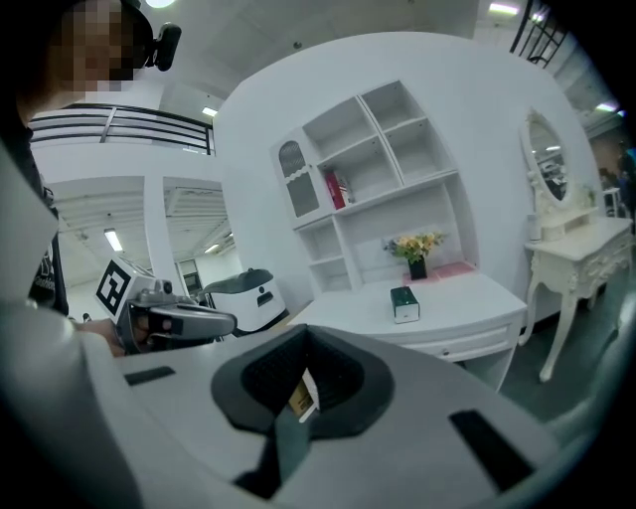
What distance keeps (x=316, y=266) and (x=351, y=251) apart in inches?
10.70

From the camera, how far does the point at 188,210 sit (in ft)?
7.527

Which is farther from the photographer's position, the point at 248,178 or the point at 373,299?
the point at 248,178

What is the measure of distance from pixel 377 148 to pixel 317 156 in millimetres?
387

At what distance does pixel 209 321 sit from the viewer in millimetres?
149

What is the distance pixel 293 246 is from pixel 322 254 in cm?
28.7

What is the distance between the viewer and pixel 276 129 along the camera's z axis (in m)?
1.178

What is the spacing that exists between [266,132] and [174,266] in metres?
1.628

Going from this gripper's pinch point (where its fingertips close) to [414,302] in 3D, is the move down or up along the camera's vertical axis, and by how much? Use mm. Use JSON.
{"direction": "down", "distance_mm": 119}

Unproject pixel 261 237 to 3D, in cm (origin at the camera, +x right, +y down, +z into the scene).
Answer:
(-50.8, -17.1, 151.1)

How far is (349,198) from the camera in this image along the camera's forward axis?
33.86 inches

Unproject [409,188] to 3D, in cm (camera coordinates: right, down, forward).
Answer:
(51.0, -33.6, 65.8)

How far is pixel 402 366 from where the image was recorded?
55mm

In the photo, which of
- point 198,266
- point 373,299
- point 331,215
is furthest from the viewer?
point 198,266

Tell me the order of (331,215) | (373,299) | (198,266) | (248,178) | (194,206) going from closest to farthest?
1. (373,299)
2. (331,215)
3. (248,178)
4. (194,206)
5. (198,266)

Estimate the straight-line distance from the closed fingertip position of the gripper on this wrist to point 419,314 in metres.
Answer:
0.584

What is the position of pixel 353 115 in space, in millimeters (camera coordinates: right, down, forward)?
(288, -936, 789)

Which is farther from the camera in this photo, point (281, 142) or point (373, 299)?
point (281, 142)

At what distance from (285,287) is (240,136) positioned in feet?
6.064

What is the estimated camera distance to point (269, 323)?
3.572ft

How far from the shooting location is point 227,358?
0.062 meters

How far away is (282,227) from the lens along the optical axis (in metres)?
1.335

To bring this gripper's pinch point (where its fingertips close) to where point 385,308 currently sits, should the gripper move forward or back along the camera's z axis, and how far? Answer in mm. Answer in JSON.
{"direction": "forward", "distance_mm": 513}

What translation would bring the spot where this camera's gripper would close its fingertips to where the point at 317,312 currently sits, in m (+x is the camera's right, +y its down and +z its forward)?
(0.043, 0.275, 0.693)

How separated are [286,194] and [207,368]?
103.2 cm

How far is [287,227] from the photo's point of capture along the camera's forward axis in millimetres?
1307

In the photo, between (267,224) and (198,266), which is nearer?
(267,224)
